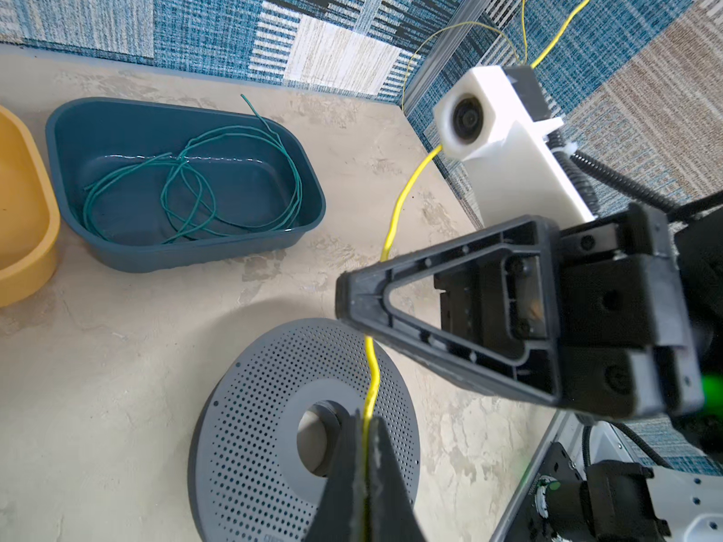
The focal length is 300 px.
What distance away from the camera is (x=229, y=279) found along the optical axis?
35.2 centimetres

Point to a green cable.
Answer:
[180, 161]

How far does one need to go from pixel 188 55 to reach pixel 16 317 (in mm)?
407

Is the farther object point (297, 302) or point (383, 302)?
point (297, 302)

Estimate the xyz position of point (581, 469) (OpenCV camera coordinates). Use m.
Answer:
(0.374, 0.315, 0.516)

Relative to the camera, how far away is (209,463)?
0.218 m

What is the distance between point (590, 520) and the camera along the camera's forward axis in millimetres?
362

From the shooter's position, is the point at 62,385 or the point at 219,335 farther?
the point at 219,335

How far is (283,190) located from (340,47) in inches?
13.39

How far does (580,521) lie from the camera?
371 millimetres

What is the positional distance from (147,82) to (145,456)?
424mm

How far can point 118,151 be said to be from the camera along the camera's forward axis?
335mm

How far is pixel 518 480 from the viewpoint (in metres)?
0.439

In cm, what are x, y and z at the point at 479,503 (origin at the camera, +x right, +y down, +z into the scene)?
(15.1, 27.6, 39.1)

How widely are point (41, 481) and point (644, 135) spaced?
0.822 meters

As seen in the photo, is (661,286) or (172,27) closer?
(661,286)

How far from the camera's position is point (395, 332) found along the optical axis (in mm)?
101

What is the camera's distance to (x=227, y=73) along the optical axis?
516 mm

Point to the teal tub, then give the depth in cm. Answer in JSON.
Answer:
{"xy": [214, 255], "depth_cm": 32.3}
